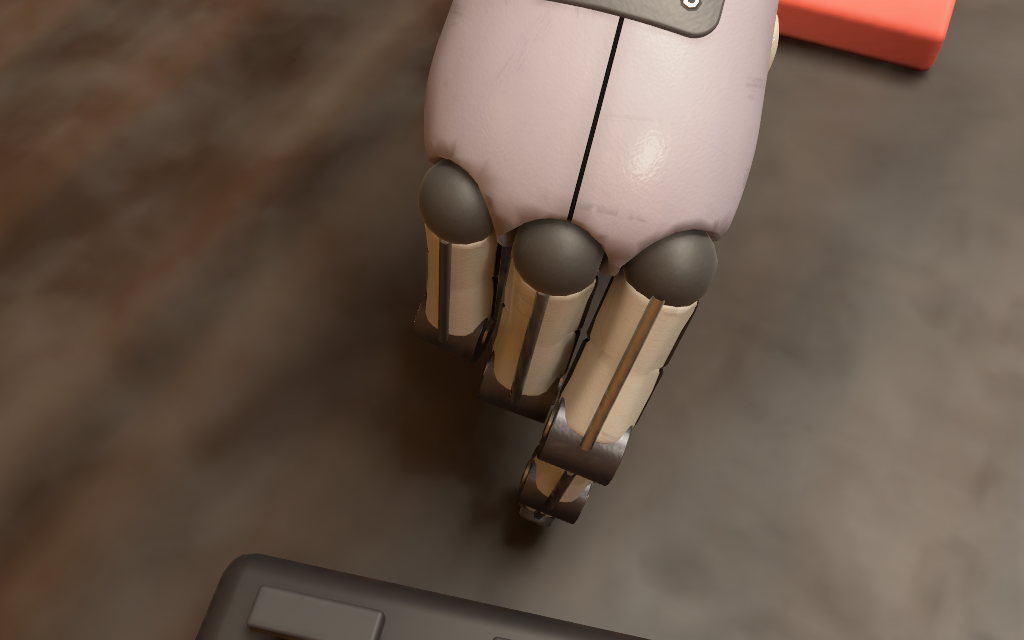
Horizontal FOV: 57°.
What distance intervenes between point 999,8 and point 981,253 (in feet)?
0.34

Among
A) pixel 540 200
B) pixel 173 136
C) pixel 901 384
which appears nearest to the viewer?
pixel 540 200

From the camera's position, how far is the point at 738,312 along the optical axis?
0.758 feet

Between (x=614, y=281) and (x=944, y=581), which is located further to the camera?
(x=944, y=581)

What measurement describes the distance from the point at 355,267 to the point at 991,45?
20.5cm

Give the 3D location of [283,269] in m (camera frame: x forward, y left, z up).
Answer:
(0.241, 0.059, 0.013)

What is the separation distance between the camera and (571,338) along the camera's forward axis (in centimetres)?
16.4

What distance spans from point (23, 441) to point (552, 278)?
5.63 inches

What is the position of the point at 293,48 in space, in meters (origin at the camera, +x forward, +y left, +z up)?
(0.292, 0.068, 0.085)

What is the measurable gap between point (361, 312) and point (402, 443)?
0.127 ft

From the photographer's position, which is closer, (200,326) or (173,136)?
(200,326)

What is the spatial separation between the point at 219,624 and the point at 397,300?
91 millimetres

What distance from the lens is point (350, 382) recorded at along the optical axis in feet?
0.73

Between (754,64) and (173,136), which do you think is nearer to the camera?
(754,64)

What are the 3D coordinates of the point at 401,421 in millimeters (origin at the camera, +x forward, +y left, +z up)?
(215, 25, -23)

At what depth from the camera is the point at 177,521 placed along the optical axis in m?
0.20

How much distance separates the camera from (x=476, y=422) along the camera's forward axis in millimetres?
215

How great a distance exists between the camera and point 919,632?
0.609 feet

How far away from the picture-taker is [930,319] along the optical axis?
9.00 inches

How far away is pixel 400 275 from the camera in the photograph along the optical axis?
24.0 centimetres

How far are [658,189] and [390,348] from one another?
0.11 metres

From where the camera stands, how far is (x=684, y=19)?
0.14 meters

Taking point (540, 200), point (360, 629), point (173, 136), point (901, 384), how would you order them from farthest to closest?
point (173, 136)
point (901, 384)
point (360, 629)
point (540, 200)
